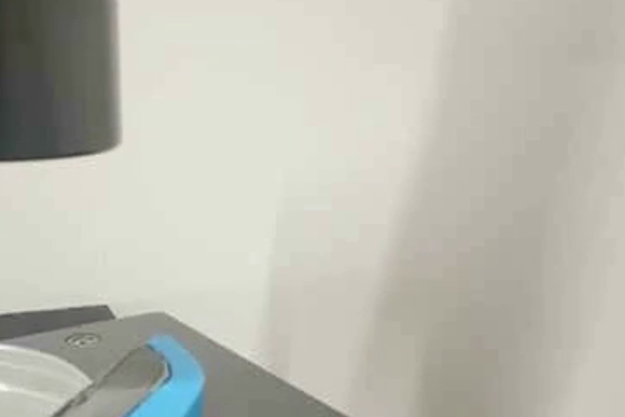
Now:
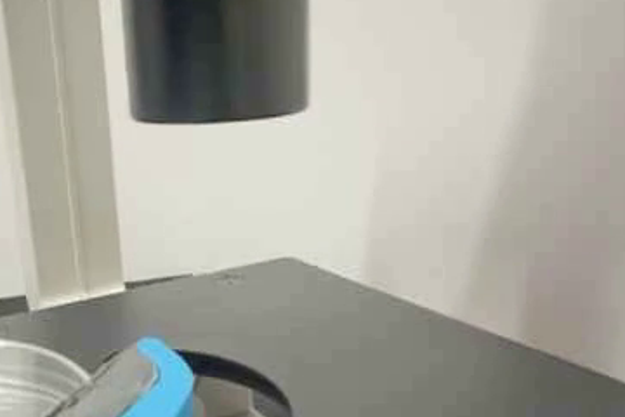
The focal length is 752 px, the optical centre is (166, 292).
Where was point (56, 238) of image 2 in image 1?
out of view
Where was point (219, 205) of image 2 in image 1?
[126, 237]
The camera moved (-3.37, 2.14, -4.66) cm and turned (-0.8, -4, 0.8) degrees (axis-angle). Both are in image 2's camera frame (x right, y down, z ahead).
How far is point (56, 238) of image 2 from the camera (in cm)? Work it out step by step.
In image 1: out of view, so can't triangulate
Depth by eye ≈ 31.6 cm
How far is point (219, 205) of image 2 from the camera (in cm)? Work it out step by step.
In image 1: (126, 237)
Lens distortion: small
Corrected for the turn = (126, 237) rotated by (0.8, 4, -0.8) degrees = (178, 227)
Shift in x = 178 - 219 = -41 px
Pixels from centre = 178 - 166 = 12 px
Depth = (focal length · move right - pixels from centre · move ahead) / shift = (752 · (-3.37) - 12 · (-4.66)) / (-41) = (-2534.24 - (-55.92)) / (-41) = -2478.32 / (-41) = 60.4 cm
